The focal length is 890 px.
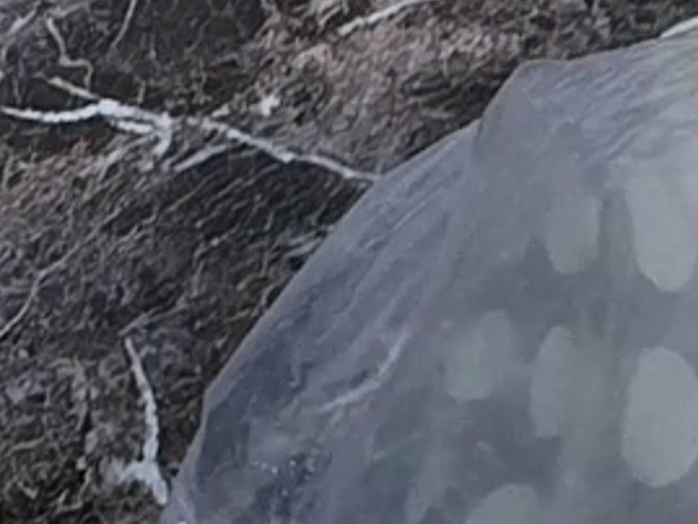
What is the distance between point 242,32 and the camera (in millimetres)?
347

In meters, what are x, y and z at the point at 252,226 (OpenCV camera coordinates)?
(-0.033, -0.012, 0.310)

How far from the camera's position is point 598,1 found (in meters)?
0.33

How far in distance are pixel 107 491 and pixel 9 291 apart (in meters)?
0.09

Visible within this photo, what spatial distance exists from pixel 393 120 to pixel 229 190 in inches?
2.49

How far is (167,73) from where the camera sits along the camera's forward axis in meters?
0.34

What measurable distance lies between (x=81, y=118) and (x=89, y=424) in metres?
0.12

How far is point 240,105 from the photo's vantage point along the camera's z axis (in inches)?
13.07

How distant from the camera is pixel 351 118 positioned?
0.32 metres

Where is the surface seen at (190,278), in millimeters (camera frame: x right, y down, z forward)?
(-54, 5, 305)

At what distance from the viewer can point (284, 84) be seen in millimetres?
333

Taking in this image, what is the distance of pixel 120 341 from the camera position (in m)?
0.30

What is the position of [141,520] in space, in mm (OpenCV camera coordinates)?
(-68, 80, 273)

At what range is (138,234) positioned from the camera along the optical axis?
31.5 cm

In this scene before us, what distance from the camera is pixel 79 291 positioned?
309mm

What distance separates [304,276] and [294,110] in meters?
0.07
